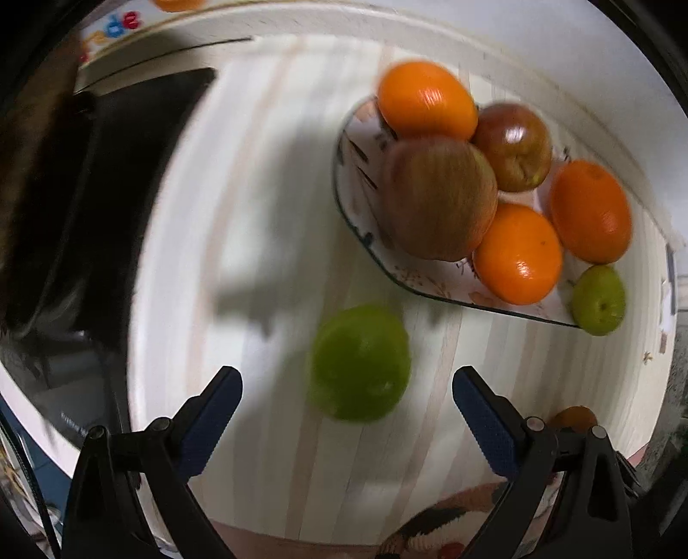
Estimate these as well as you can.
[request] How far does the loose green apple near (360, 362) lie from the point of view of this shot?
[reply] Estimated at 11.4 centimeters.
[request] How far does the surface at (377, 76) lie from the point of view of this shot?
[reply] Estimated at 17.0 centimeters.
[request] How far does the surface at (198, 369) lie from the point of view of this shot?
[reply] Estimated at 15.1 centimeters.
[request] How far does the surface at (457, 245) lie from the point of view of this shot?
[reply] Estimated at 11.6 centimeters.
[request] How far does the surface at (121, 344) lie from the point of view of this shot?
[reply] Estimated at 14.2 centimeters.
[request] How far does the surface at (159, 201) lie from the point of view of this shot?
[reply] Estimated at 15.2 centimeters.
